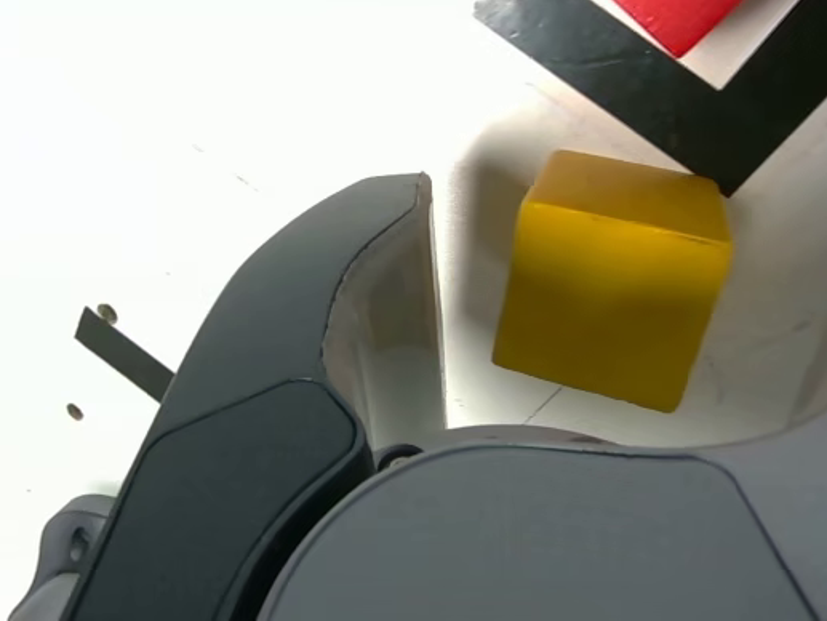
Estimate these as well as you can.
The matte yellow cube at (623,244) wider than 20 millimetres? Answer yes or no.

Yes.

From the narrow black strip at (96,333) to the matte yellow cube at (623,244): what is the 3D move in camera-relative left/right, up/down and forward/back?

Right by 167 millimetres; up by 37 millimetres; back by 126 millimetres.

